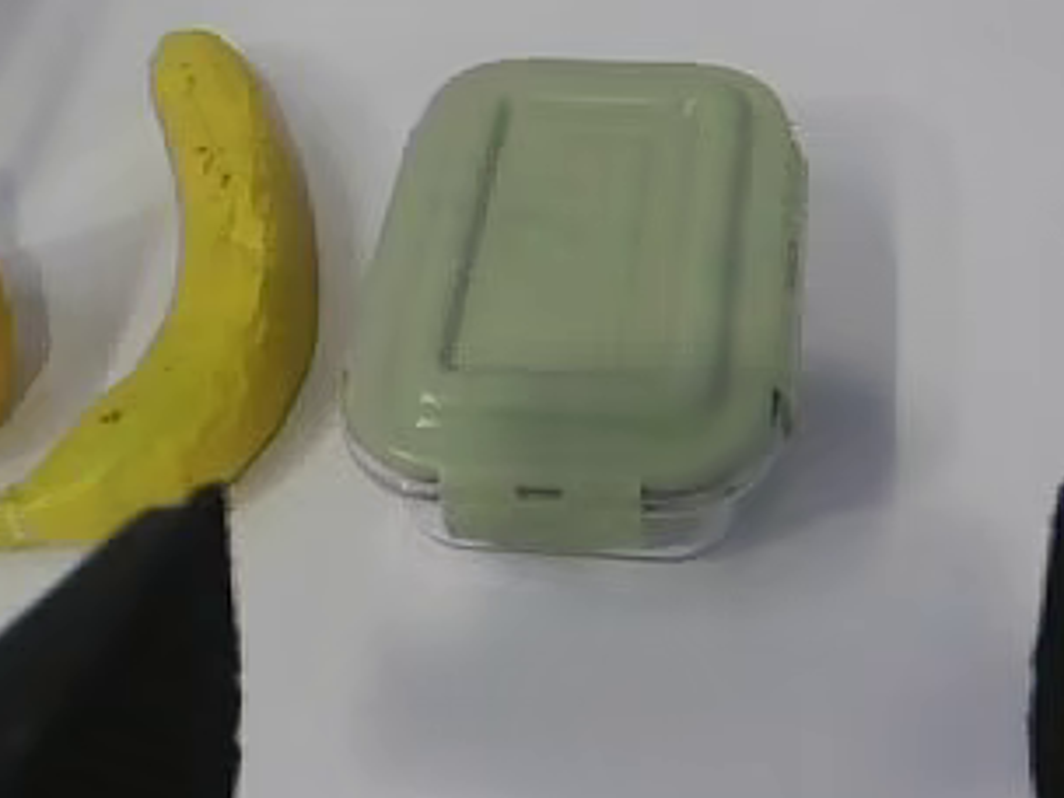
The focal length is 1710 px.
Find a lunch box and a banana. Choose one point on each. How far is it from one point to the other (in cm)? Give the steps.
Lunch box: at (579, 292), depth: about 41.0 cm
Banana: at (190, 355), depth: about 43.4 cm
Offset across the image: about 10.0 cm
Depth offset = 43.4 - 41.0 = 2.4 cm
Distance = sqrt(offset across the image^2 + depth offset^2) = sqrt(10.0^2 + 2.4^2) = 10.3 cm
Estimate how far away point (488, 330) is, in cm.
40.3
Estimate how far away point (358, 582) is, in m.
0.426
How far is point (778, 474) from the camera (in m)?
0.442
